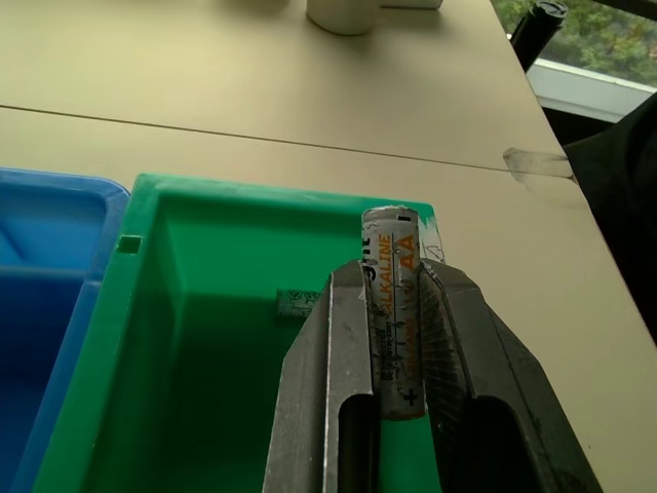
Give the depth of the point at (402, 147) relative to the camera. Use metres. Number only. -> 0.326
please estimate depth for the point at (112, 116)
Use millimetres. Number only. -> 279
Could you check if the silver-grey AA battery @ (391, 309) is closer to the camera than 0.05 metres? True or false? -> False
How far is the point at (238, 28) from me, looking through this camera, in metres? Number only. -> 0.373
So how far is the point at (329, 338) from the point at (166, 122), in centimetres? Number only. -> 26.6
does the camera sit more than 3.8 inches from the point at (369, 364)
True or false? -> False
